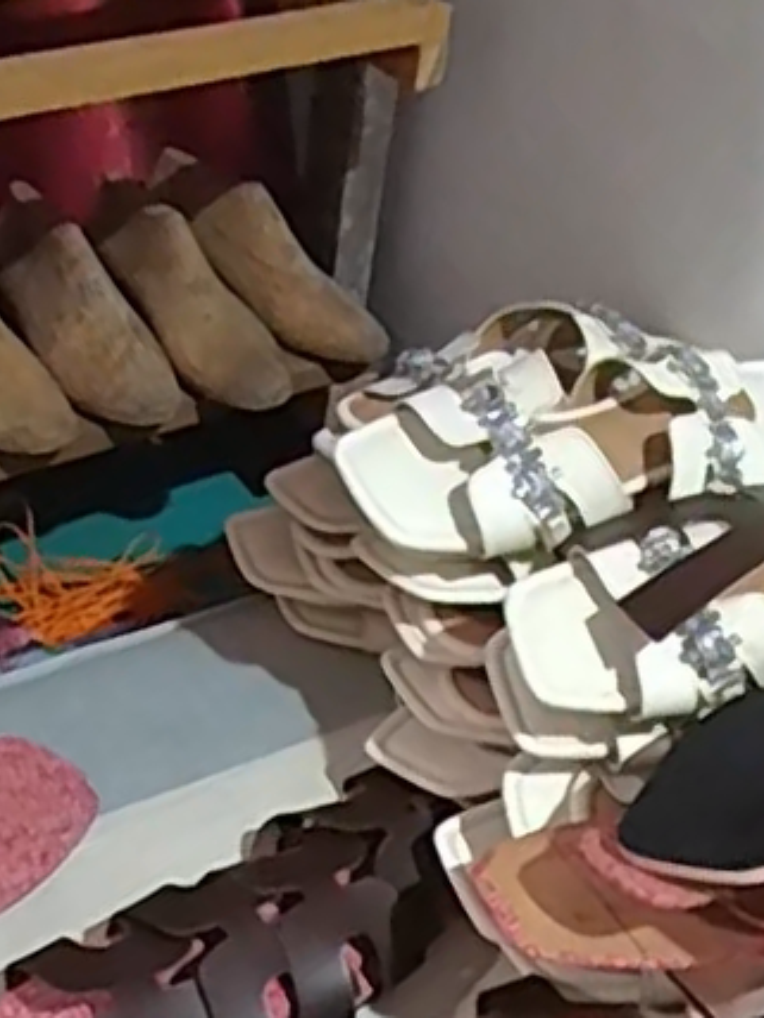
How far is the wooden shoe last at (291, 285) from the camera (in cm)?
95.8
